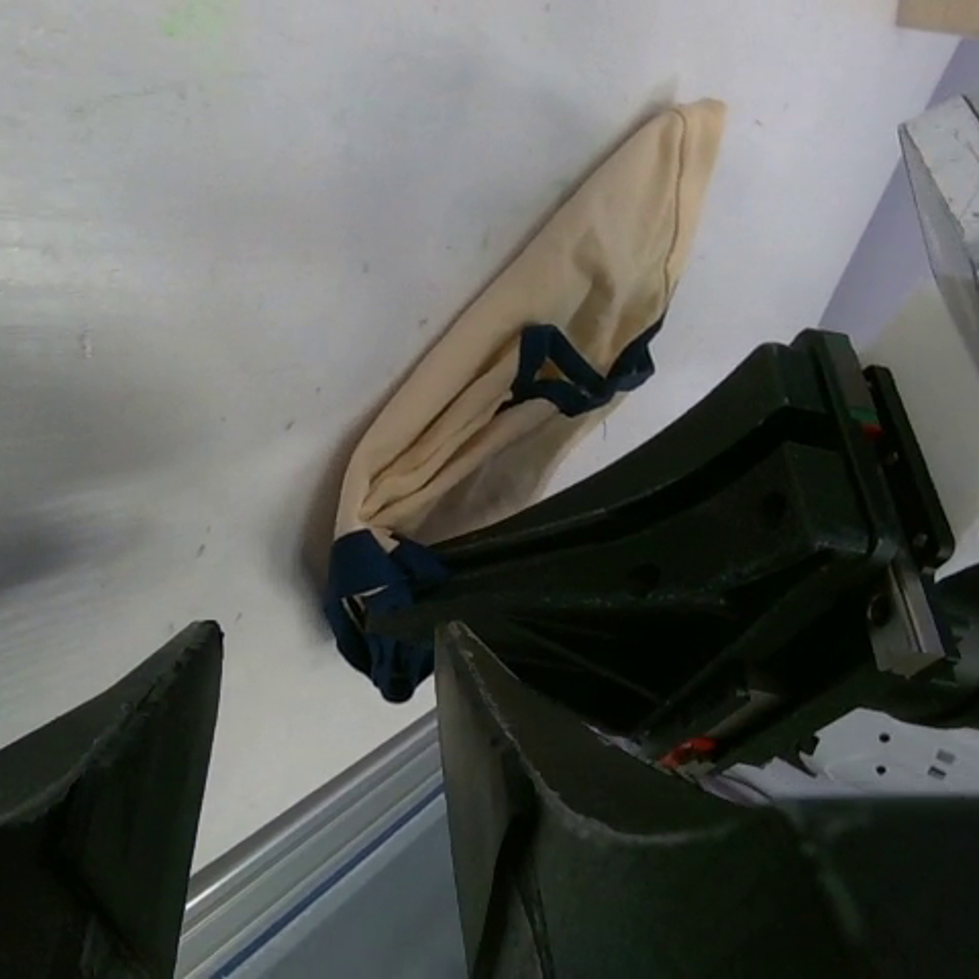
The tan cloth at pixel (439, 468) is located four inches from the end effector's fingertips.
